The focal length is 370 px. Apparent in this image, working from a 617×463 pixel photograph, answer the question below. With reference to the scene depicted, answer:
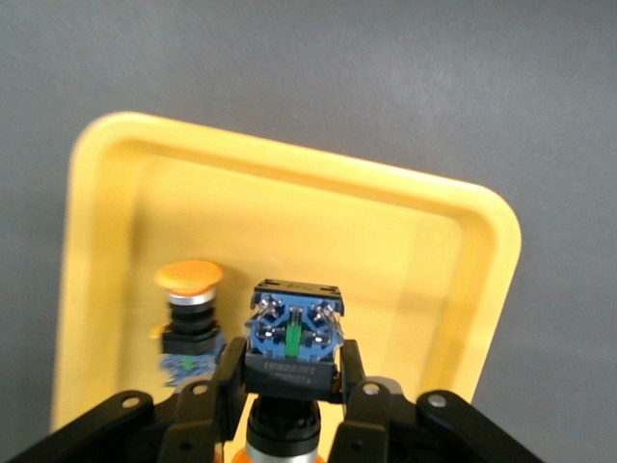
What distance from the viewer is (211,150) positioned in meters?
0.213

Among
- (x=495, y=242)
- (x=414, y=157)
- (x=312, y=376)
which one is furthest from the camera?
(x=414, y=157)

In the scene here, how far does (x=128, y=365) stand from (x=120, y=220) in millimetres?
109

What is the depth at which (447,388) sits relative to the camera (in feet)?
0.791

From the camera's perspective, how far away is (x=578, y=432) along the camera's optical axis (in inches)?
10.62

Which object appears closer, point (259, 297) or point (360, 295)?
point (259, 297)

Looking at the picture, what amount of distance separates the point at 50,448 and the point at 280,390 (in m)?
0.068

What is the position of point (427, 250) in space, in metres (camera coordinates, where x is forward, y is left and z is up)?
(0.247, -0.077, -0.012)

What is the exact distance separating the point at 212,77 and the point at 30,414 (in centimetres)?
28.8

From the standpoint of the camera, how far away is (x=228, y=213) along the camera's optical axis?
0.247m

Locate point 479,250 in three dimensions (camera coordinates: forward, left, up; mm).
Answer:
(229, -104, -11)

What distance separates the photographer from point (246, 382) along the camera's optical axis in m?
0.135

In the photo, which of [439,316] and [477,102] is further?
[439,316]

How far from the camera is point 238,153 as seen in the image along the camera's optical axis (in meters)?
0.213

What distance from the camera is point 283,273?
254mm

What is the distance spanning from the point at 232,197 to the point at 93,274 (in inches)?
3.90

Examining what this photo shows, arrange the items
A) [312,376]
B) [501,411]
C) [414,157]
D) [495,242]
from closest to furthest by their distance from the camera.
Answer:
[312,376] → [495,242] → [414,157] → [501,411]

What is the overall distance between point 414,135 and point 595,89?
11.2cm

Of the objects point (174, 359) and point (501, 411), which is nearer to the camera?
point (174, 359)

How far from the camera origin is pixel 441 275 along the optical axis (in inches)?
9.84

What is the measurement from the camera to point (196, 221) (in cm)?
24.9

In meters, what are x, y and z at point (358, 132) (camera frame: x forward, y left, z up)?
(0.236, -0.030, 0.063)

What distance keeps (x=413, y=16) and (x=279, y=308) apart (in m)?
0.192
